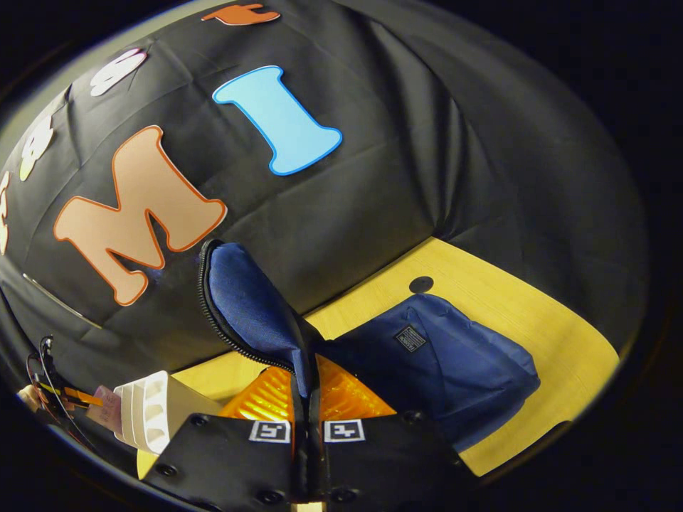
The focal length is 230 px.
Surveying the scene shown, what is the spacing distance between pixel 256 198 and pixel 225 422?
15.02 inches

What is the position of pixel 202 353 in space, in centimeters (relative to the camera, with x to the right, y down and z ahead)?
(-35.7, 29.3, 46.6)

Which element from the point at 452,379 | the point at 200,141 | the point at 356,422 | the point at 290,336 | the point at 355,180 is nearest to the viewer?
the point at 356,422

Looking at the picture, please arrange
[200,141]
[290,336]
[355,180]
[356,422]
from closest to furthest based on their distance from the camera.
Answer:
[356,422]
[290,336]
[200,141]
[355,180]

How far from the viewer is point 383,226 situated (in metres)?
0.485

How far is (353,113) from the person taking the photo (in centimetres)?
37.0

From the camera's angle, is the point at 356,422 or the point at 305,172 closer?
the point at 356,422

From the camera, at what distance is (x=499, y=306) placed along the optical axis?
0.299 metres

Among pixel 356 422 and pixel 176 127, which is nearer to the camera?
pixel 356 422

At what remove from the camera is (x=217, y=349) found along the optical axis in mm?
478

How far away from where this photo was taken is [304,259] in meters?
0.447

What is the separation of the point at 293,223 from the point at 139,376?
726 mm

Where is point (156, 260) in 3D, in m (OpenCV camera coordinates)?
(-0.342, 0.007, 0.323)

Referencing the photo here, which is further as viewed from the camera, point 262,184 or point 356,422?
point 262,184

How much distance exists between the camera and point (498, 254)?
1.803ft

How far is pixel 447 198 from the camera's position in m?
0.510

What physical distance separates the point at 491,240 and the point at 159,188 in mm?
810

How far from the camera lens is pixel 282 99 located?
1.054 feet

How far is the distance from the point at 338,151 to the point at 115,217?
45.2 cm

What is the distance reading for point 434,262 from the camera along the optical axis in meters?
0.479

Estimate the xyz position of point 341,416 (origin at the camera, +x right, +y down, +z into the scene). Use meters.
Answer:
(0.003, 0.075, 0.073)

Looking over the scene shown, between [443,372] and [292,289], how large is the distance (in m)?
0.343

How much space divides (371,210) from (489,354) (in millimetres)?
365
